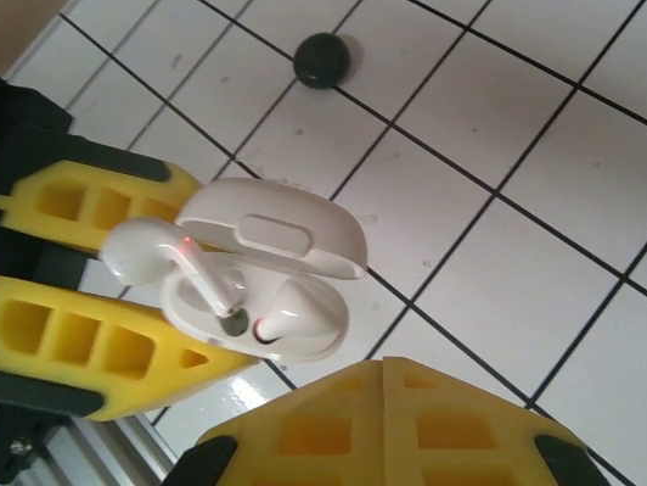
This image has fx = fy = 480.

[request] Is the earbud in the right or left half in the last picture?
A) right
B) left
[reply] B
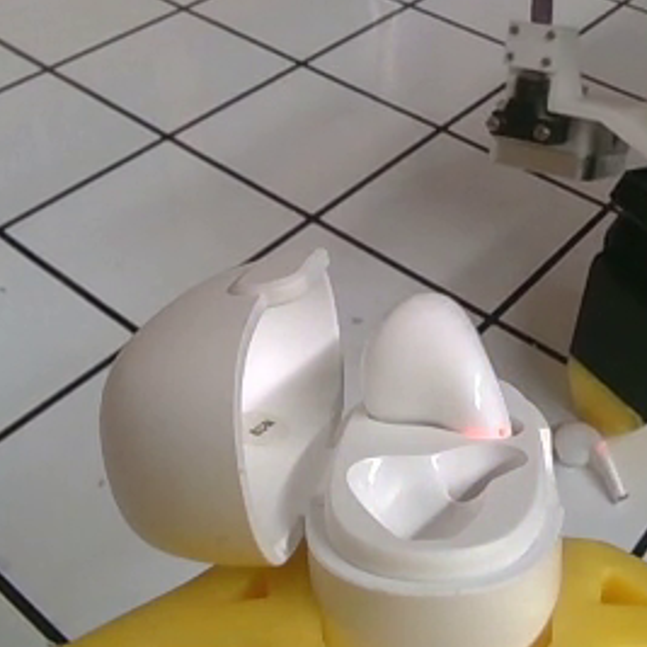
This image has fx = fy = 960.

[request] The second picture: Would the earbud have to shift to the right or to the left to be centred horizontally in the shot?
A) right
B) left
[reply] B
